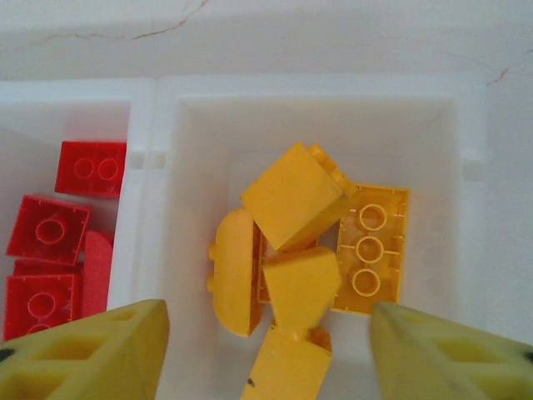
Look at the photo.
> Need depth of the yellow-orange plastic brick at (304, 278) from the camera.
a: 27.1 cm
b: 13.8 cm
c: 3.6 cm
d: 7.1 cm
b
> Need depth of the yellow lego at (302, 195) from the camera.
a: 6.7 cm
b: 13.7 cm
b
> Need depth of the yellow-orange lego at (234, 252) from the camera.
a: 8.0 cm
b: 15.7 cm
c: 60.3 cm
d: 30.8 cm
b
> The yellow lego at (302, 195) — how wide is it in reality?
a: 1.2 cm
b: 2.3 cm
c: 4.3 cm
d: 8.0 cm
c
